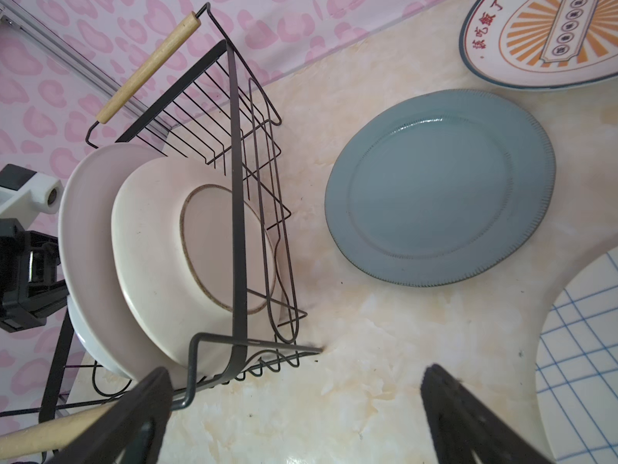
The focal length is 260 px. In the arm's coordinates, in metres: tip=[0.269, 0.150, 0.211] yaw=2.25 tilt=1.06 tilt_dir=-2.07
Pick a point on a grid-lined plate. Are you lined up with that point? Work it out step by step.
Grid-lined plate: at (601, 358)
Going straight down, the gripper lands at: (411, 377)
Error right in the picture ≈ 0.131 m
Error up in the picture ≈ 0.011 m
Picture right, in the arm's axes = (cos(yaw), sin(yaw)) = (cos(2.25), sin(2.25)) = (-0.628, 0.778)
Picture up, in the arm's axes = (-sin(yaw), cos(yaw)) = (-0.778, -0.628)
Move = error right * picture right + error up * picture up = 0.131 * (-0.628, 0.778) + 0.011 * (-0.778, -0.628) = (-0.091, 0.095) m
Target = tip + move = (0.269, 0.150) + (-0.091, 0.095) = (0.178, 0.245) m
Distance to move = sqrt((-0.091)^2 + 0.095^2) = 0.132 m
Lined up (within 0.02 m)? 0.132 >= 0.02, so no
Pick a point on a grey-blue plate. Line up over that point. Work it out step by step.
Grey-blue plate: at (441, 181)
Going straight down, the gripper lands at: (411, 377)
Error right in the picture ≈ 0.069 m
Error up in the picture ≈ 0.179 m
Picture right, in the arm's axes = (cos(yaw), sin(yaw)) = (cos(2.25), sin(2.25)) = (-0.628, 0.778)
Picture up, in the arm's axes = (-sin(yaw), cos(yaw)) = (-0.778, -0.628)
Move = error right * picture right + error up * picture up = 0.069 * (-0.628, 0.778) + 0.179 * (-0.778, -0.628) = (-0.183, -0.059) m
Target = tip + move = (0.269, 0.150) + (-0.183, -0.059) = (0.086, 0.091) m
Distance to move = sqrt((-0.183)^2 + (-0.059)^2) = 0.192 m
Already lined up (within 0.02 m)? 0.192 >= 0.02, so no
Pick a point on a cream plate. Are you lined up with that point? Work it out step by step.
Cream plate: at (171, 218)
Going straight down, the gripper lands at: (411, 377)
Error right in the picture ≈ -0.131 m
Error up in the picture ≈ 0.113 m
Picture right, in the arm's axes = (cos(yaw), sin(yaw)) = (cos(2.25), sin(2.25)) = (-0.628, 0.778)
Picture up, in the arm's axes = (-sin(yaw), cos(yaw)) = (-0.778, -0.628)
Move = error right * picture right + error up * picture up = -0.131 * (-0.628, 0.778) + 0.113 * (-0.778, -0.628) = (-0.006, -0.173) m
Target = tip + move = (0.269, 0.150) + (-0.006, -0.173) = (0.263, -0.023) m
Distance to move = sqrt((-0.006)^2 + (-0.173)^2) = 0.173 m
Lined up (within 0.02 m)? 0.173 >= 0.02, so no
